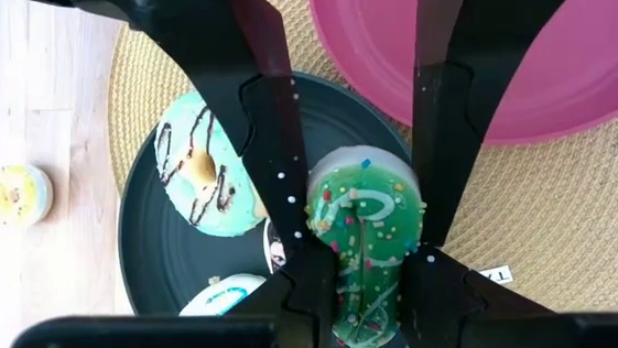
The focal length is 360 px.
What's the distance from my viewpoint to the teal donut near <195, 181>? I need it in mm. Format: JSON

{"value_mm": 203}

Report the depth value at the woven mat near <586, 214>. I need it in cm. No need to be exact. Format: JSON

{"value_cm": 18}

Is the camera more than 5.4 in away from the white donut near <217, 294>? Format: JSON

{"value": true}

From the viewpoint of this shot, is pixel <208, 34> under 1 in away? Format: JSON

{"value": false}

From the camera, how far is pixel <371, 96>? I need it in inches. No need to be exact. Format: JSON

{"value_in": 7}

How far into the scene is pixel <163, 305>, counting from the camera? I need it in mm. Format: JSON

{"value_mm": 232}

